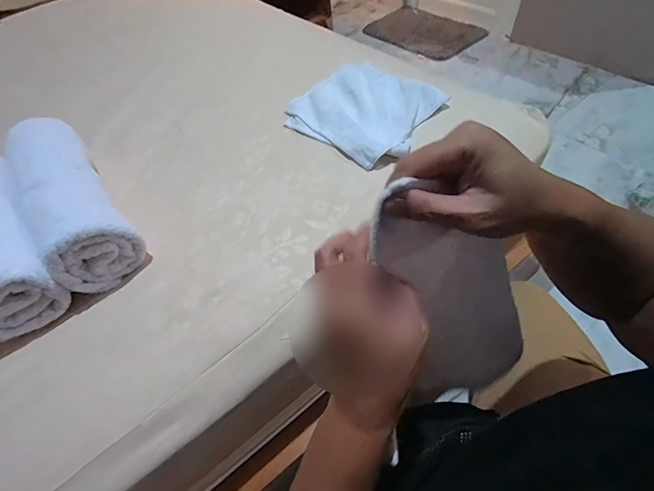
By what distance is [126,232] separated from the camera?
44.9 cm

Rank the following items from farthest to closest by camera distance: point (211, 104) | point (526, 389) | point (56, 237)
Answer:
point (211, 104)
point (526, 389)
point (56, 237)

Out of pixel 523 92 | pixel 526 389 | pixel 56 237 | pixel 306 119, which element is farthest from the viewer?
pixel 523 92

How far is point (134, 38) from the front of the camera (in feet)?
4.032

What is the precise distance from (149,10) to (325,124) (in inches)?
44.78

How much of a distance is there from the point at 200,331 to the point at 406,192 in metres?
0.334

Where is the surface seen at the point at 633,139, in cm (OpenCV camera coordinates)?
(104.4, -36.2, 118.5)

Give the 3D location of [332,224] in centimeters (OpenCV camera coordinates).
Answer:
(0.7, -3.1, 50.3)

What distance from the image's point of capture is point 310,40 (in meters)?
0.953

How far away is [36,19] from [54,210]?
1164 millimetres

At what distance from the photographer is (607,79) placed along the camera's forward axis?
1384 millimetres

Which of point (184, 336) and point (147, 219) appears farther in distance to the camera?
point (147, 219)

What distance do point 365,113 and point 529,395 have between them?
1.678 ft

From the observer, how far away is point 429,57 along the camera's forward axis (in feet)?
5.427

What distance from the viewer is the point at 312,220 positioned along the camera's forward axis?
0.509 m

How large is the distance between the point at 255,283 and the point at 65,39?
50.32 inches

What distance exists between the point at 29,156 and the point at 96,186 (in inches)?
4.35

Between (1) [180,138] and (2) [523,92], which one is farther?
(2) [523,92]

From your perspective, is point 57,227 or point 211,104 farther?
point 211,104

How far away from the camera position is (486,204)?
21.6 centimetres

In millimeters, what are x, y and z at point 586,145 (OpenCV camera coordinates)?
(895, -345, 1200)

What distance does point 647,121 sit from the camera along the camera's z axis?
1.231 m

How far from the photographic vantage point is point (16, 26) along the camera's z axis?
1.110 metres
